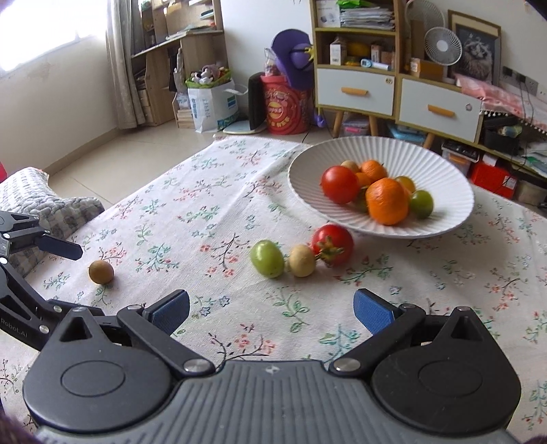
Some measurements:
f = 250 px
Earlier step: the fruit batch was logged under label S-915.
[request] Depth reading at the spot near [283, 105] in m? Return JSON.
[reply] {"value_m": 1.238}
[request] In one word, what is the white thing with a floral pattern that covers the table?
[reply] tablecloth
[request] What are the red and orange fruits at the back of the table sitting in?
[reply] a white bowl
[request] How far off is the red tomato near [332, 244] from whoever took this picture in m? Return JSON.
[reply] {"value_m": 0.201}
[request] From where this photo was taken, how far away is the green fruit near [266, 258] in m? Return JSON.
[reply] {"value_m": 0.207}
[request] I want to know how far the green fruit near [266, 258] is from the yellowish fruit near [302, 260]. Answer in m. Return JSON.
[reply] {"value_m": 0.029}
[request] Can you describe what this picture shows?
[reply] Black robot grippers reach over a table with a flowered cloth, where a few small round fruits lie near a white bowl holding more of them.
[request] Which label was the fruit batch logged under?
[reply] S-915
